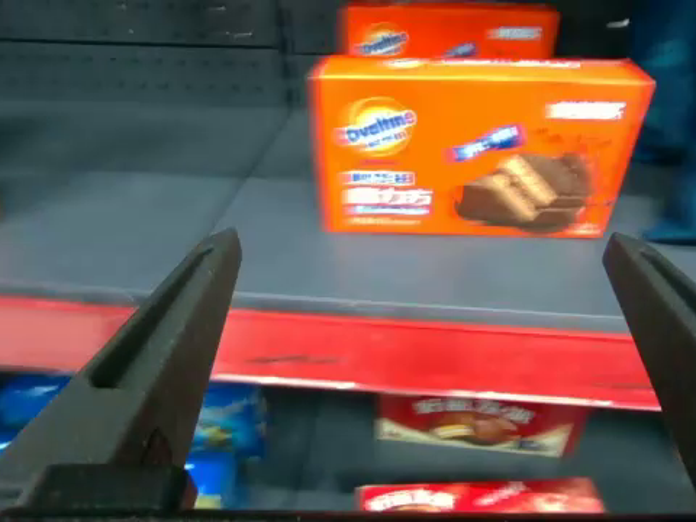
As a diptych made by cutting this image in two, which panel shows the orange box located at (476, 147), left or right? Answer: right
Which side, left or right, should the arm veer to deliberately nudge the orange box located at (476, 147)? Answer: right
